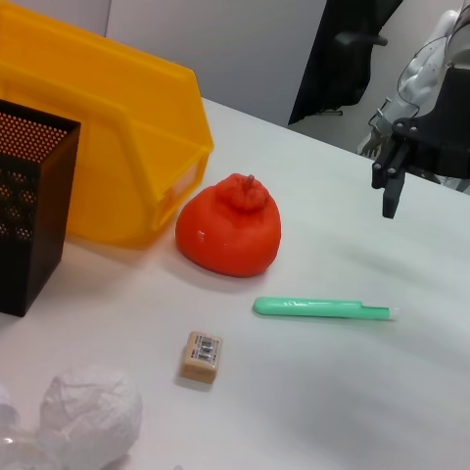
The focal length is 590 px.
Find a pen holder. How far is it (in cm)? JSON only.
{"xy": [27, 144], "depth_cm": 39.2}
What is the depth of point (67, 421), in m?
0.290
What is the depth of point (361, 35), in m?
2.183
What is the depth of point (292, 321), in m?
0.458
